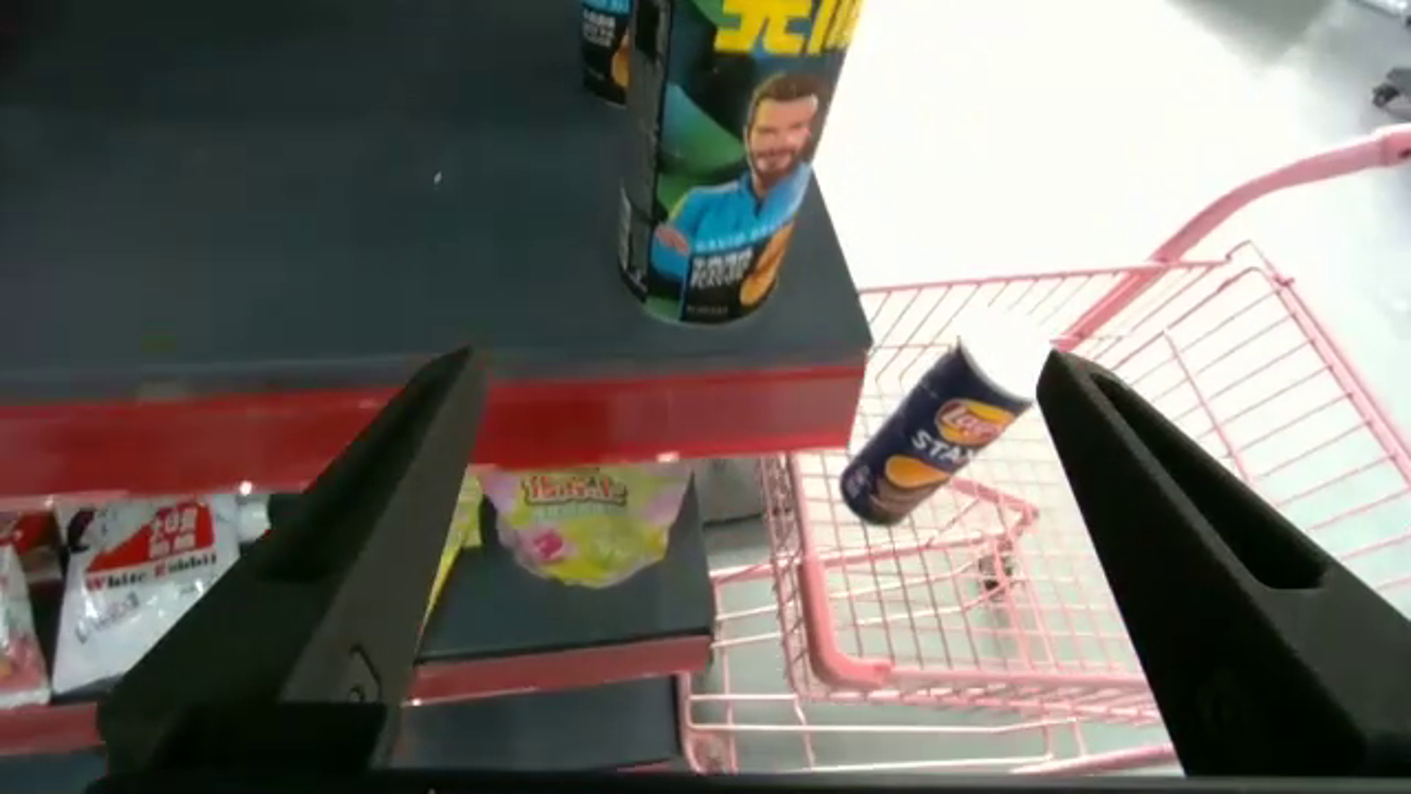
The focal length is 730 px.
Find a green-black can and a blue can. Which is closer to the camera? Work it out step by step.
Green-black can: at (739, 153), depth ≈ 20.9 cm
Blue can: at (931, 433), depth ≈ 50.6 cm
Depths: 20.9 < 50.6
Closer: green-black can
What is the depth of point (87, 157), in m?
0.297
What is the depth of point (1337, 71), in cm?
263.1
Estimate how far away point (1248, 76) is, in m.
2.543
